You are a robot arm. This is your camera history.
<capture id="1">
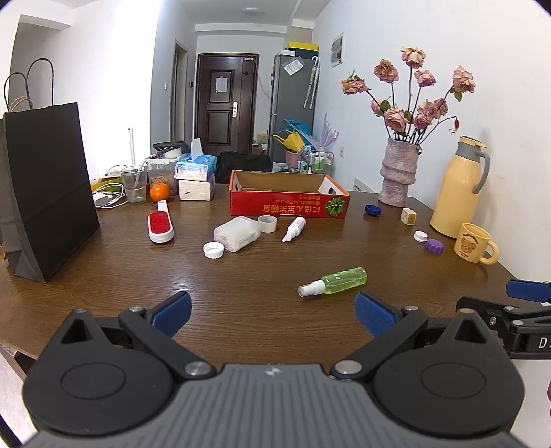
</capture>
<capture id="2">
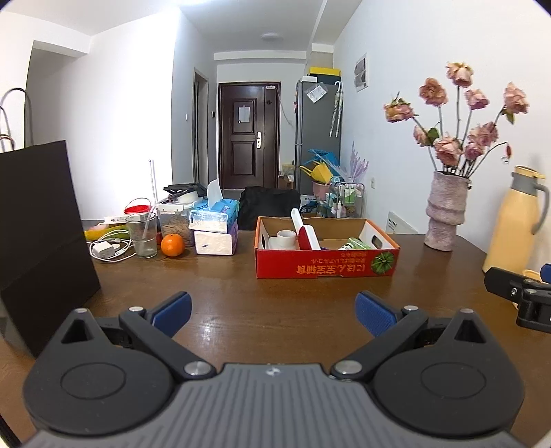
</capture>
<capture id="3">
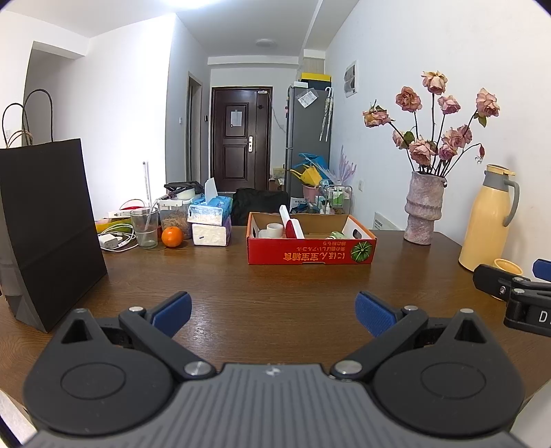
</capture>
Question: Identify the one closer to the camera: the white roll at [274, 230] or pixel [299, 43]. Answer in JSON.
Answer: {"result": "white roll at [274, 230]"}

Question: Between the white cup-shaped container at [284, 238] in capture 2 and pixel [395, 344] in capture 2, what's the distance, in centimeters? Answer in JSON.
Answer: {"result_cm": 54.9}

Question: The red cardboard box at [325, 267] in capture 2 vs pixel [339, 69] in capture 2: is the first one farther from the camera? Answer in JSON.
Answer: {"result": false}

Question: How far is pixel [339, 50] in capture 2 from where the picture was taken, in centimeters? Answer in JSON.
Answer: {"result_cm": 280.6}

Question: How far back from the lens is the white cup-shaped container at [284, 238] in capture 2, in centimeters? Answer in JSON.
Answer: {"result_cm": 61.8}

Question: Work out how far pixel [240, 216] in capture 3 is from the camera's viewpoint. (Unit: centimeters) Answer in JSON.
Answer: {"result_cm": 209.7}

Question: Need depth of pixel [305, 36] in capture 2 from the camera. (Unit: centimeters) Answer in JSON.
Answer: {"result_cm": 313.7}

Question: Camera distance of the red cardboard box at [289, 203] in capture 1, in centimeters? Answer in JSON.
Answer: {"result_cm": 69.0}

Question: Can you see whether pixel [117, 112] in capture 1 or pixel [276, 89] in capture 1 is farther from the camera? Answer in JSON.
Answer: {"result": "pixel [276, 89] in capture 1"}

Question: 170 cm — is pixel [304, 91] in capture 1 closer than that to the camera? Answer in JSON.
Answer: {"result": false}

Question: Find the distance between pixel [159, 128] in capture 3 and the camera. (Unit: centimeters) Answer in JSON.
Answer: {"result_cm": 260.8}

